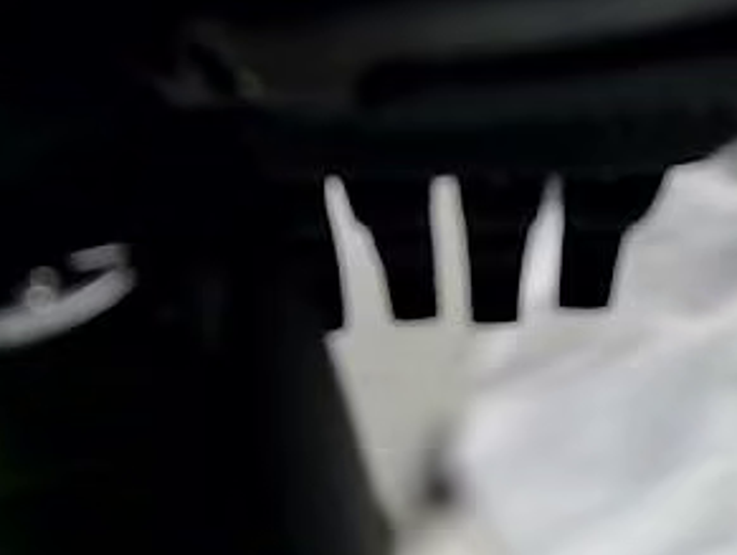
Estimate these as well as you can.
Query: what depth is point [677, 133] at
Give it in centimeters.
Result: 6.3 cm
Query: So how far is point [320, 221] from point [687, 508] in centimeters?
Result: 25.7 cm
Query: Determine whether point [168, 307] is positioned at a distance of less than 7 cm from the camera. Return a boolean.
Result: true
